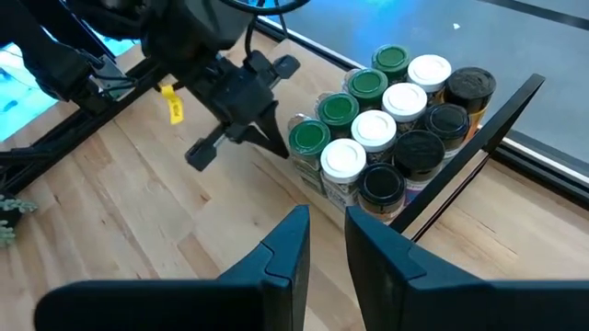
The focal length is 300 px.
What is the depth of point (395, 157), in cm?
28.2
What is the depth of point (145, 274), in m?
0.447
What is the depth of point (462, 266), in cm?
36.0
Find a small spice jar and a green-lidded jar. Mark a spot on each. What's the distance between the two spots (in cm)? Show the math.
Small spice jar: pixel (344, 154), depth ≈ 29.5 cm
Green-lidded jar: pixel (338, 109), depth ≈ 32.5 cm
Gap across the image ≈ 5.0 cm
Depth gap = 32.5 - 29.5 = 3.0 cm
Distance = sqrt(gap across the image^2 + depth gap^2) = sqrt(5.0^2 + 3.0^2) = 5.8 cm
